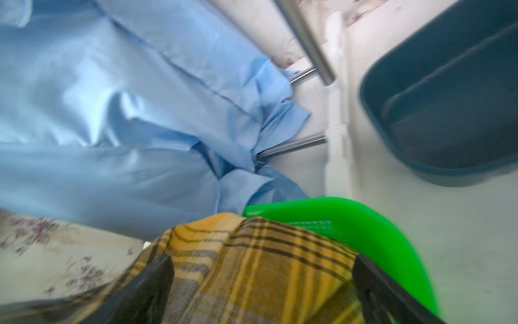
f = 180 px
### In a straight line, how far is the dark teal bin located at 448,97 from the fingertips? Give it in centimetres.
Approximately 28.5 cm.

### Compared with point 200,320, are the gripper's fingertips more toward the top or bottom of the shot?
Top.

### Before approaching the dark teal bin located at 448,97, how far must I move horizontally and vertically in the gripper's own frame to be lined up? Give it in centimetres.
22.5 cm to the right; 5.4 cm up.

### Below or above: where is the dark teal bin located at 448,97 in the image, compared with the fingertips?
Above.

